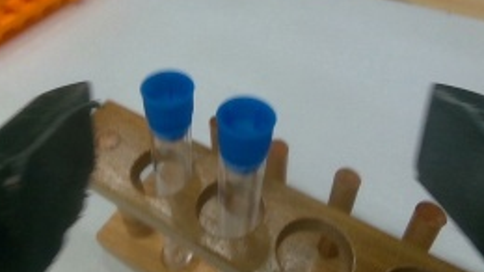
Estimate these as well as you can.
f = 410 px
Prompt: Sweeping the blue cap located at (168, 86) closer to the blue-capped tube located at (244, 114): fingers go on which side of the blue cap located at (168, 86), right or left, in the camera view?
Response: left

Prompt: Suppose I flip the picture like a mirror. Where does the blue cap located at (168, 86) land relative to the blue-capped tube: left or right?
Response: right

